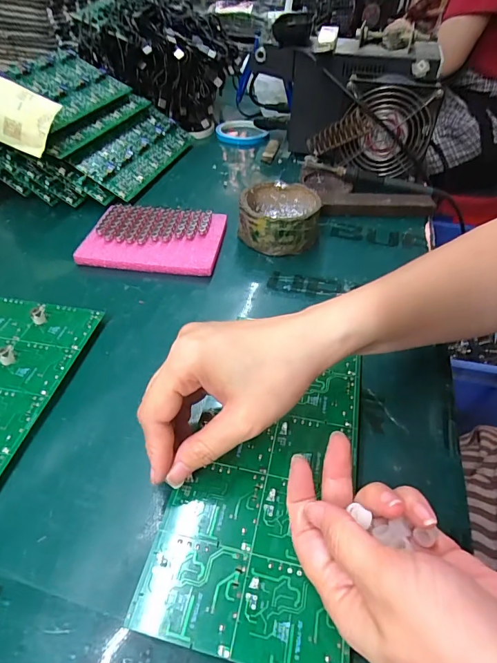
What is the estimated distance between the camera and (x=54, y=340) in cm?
31.9

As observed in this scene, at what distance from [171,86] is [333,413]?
1.887ft

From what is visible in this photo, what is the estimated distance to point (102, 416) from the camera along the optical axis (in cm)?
28.0

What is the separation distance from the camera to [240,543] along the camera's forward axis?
216mm

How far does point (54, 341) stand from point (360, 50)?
525 millimetres

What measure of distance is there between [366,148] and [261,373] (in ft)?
1.46

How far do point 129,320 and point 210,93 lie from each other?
483 millimetres

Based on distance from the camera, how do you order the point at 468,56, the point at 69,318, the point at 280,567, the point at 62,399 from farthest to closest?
the point at 468,56
the point at 69,318
the point at 62,399
the point at 280,567

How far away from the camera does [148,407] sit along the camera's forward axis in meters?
0.21

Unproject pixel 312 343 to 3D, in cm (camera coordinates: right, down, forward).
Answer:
(3.6, 0.7, 21.6)

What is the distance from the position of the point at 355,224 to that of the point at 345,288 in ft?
0.40

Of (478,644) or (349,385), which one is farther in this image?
(349,385)

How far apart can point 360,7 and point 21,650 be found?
1.43 m

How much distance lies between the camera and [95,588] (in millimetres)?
208

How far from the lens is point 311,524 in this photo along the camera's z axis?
0.662ft

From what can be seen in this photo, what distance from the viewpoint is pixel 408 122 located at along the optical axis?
48.9 centimetres

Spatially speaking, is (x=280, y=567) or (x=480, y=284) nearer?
(x=280, y=567)

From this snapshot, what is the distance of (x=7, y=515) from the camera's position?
9.07 inches

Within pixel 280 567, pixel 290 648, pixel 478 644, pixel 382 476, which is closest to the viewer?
pixel 478 644

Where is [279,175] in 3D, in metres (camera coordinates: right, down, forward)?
(0.046, -0.236, 0.583)

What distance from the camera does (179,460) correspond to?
8.77 inches

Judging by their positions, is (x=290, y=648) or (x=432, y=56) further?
(x=432, y=56)

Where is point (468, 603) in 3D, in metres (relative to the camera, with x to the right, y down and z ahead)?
(0.078, 0.097, 0.137)
